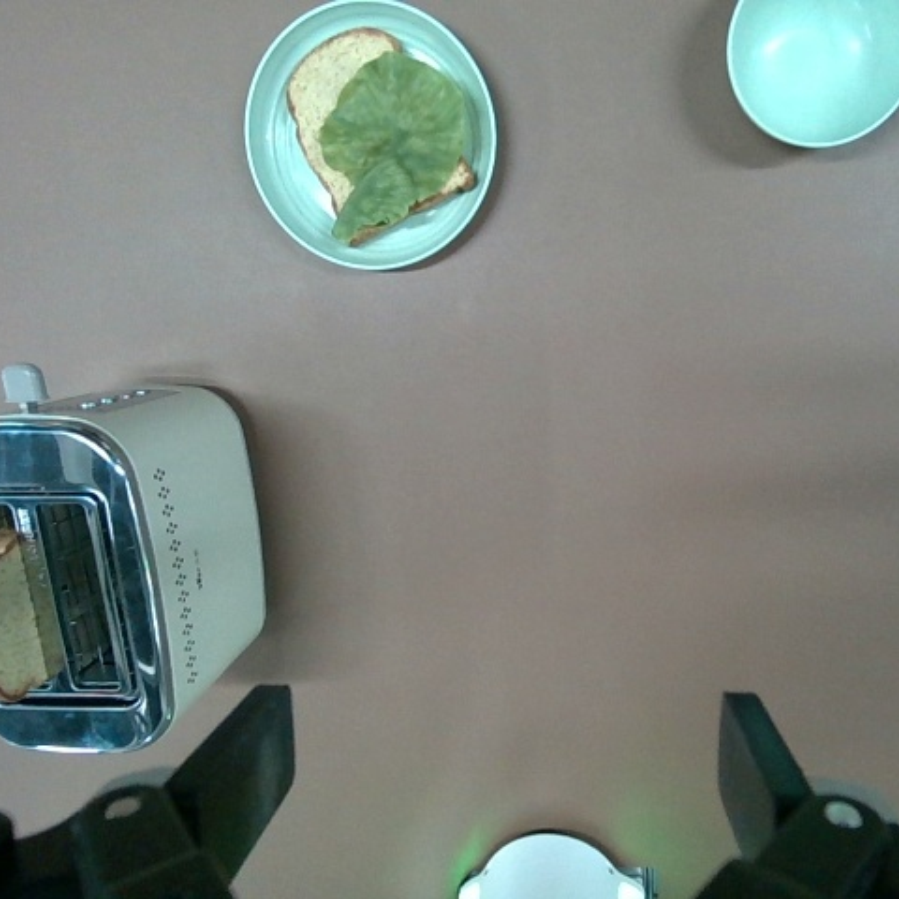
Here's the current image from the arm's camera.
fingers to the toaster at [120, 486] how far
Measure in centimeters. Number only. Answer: 42.3
